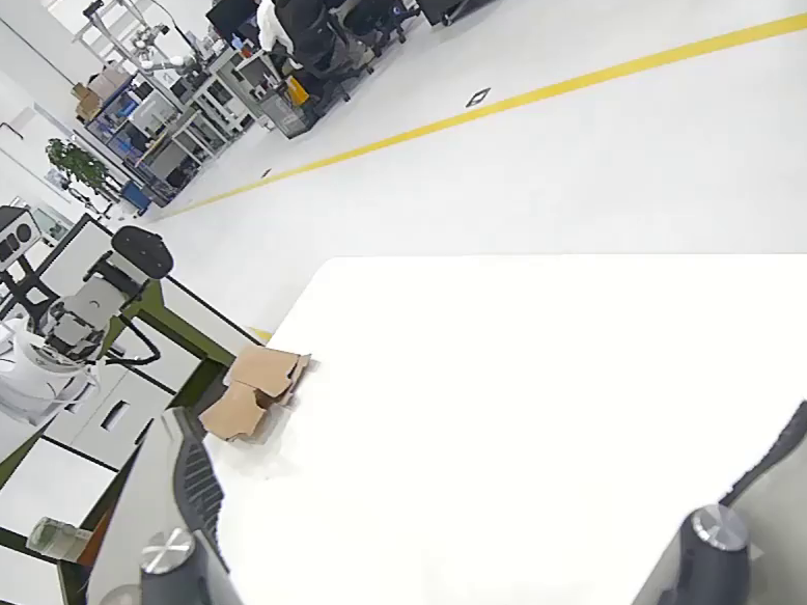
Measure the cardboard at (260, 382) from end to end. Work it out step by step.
Physical span ~ 14.1 cm
Endpoints: (227, 439), (279, 350)
Span in the image = sqrt((279 - 227)**2 + (439 - 350)**2) = 103 px
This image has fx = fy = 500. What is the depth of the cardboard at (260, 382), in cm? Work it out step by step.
Depth = focal length * physical span / span in the image = 500 * 14.1 / 103 = 68.4 cm
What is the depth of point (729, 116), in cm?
143.1
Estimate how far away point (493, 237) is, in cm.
172.6
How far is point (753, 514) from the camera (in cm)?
7.8
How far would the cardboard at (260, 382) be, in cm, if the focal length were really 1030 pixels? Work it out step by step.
Depth = focal length * physical span / span in the image = 1030 * 14.1 / 103 = 141.0 cm
